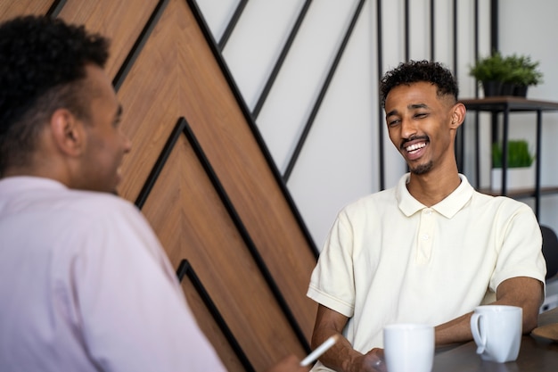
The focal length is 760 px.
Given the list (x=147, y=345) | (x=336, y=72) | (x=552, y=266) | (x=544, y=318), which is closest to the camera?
(x=147, y=345)

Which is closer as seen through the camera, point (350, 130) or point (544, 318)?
point (544, 318)

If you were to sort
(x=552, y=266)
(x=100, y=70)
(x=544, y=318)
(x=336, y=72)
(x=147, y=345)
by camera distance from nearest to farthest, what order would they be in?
1. (x=147, y=345)
2. (x=100, y=70)
3. (x=544, y=318)
4. (x=552, y=266)
5. (x=336, y=72)

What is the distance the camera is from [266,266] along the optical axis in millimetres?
2521

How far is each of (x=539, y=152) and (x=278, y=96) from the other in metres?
1.41

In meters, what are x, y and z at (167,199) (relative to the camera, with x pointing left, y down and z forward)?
(0.33, 0.04, 2.25)

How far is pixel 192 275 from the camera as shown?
229 centimetres

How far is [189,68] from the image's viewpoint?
2.29 meters

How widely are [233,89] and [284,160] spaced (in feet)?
1.37

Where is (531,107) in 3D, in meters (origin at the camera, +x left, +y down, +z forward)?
(-1.11, -0.35, 3.35)

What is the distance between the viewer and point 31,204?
0.71m

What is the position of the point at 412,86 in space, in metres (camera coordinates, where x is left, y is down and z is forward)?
(-0.31, -0.23, 1.78)

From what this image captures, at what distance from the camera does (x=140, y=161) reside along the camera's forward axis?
7.16 ft

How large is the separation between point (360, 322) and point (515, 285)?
33 cm

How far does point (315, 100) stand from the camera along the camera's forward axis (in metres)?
2.85

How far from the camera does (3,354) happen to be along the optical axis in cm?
70

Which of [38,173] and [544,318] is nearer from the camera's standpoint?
[38,173]

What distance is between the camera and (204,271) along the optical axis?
233 cm

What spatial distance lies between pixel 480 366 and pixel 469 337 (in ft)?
1.04

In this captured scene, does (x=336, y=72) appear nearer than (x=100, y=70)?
No

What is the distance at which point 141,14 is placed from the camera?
7.13 feet

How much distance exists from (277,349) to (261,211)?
46 centimetres

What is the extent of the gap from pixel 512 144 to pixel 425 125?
1.79 m
